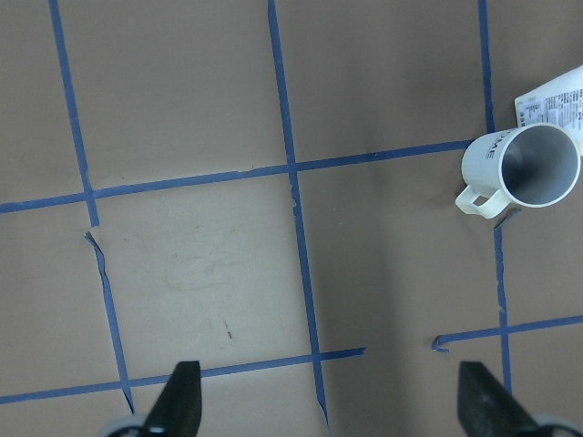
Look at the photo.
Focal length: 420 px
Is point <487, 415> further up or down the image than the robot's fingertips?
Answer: down
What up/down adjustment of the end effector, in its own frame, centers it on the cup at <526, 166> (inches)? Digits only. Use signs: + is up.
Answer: +3.3
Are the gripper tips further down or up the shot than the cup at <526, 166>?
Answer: down
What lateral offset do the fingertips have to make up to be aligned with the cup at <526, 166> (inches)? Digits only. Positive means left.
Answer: -10.3
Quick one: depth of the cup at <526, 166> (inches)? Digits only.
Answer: 19.5
